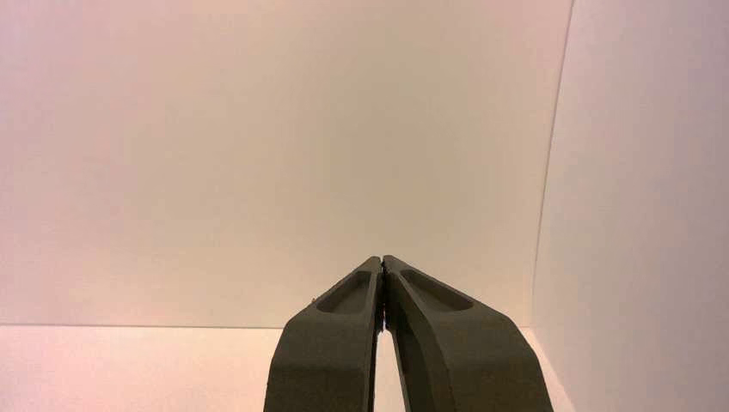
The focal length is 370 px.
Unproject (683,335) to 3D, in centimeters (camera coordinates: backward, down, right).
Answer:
(-34.3, 12.2, 30.4)

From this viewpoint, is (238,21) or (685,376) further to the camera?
(238,21)

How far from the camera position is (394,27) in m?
0.49

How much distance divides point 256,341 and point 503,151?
20.07 inches

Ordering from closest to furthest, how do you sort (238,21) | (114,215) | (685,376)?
(685,376) → (238,21) → (114,215)

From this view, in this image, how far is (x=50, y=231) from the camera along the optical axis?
0.63m

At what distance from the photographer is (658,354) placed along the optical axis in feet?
1.21

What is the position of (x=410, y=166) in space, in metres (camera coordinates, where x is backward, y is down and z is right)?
(-0.548, -0.062, 0.073)

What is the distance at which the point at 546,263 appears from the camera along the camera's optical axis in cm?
56.8

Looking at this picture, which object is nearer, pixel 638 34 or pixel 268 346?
pixel 638 34

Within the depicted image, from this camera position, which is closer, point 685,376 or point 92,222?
point 685,376

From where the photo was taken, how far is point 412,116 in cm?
52.4

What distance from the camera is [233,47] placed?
1.657 feet

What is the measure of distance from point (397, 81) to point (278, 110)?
6.87 inches

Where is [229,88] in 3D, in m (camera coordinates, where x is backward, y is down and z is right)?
(-0.523, -0.170, -0.191)

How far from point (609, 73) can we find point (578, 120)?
7.0cm

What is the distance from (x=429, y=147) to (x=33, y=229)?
69.2 cm

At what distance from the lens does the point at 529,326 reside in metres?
0.62

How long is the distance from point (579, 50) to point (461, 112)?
0.17 m

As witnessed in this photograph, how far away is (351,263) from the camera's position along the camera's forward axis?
0.61 meters

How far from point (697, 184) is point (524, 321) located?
377mm

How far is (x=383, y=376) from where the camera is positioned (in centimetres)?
54.5

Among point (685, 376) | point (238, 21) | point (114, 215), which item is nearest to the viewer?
point (685, 376)
